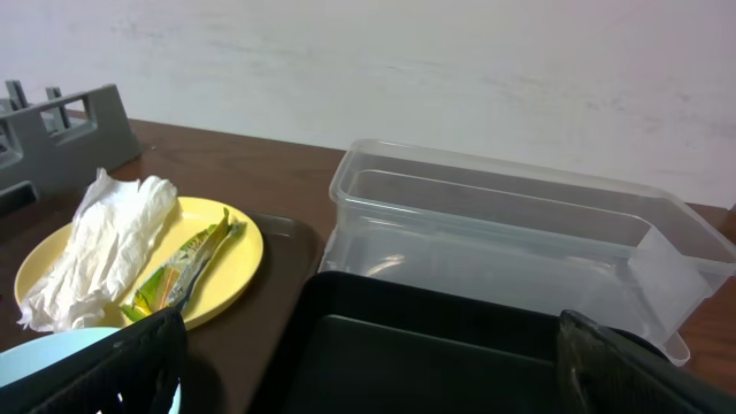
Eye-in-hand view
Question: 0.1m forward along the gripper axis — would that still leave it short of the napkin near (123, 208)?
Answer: Yes

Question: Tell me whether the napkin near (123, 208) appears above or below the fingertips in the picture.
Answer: Above

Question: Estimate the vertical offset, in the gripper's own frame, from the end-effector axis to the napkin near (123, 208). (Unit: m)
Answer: Down 0.078m

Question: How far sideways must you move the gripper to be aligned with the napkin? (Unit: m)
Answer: Left 0.230m

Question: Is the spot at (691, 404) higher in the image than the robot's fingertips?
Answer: No

